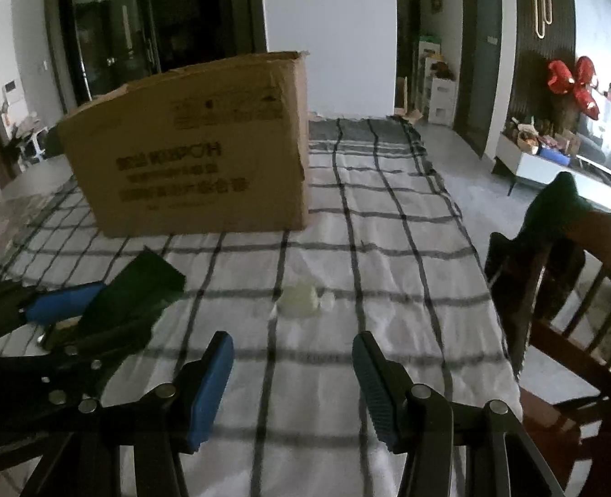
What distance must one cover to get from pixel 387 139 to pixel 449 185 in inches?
64.30

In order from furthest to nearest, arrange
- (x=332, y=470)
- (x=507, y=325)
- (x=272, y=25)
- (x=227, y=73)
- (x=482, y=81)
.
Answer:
(x=482, y=81), (x=272, y=25), (x=507, y=325), (x=227, y=73), (x=332, y=470)

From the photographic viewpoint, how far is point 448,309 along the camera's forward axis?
0.603 ft

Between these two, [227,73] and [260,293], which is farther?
[260,293]

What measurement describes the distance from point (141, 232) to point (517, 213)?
6.896 ft

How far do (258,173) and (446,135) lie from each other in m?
3.139

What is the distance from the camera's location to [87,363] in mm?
80

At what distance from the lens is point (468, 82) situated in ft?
7.791

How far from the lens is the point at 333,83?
116.0cm

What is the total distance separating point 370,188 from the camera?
1.028 feet

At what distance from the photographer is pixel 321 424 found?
0.132 m

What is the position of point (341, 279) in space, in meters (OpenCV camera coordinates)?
(0.028, 0.023, 0.212)

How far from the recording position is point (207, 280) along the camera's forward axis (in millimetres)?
216

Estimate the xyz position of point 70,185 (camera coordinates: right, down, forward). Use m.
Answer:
(-0.479, -0.137, 0.416)

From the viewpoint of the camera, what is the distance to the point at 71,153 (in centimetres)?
18.6

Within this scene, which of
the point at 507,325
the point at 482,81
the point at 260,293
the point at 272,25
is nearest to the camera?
the point at 260,293

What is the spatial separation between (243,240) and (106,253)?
0.159 metres

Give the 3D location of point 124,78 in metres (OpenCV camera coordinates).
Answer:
(-1.132, -1.107, 1.270)

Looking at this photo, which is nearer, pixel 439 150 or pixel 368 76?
pixel 368 76

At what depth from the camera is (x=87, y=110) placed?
16.1 cm

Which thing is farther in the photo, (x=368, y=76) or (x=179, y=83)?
(x=368, y=76)

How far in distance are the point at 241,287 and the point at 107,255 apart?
167 millimetres

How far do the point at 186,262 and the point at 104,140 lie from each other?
13.6 cm
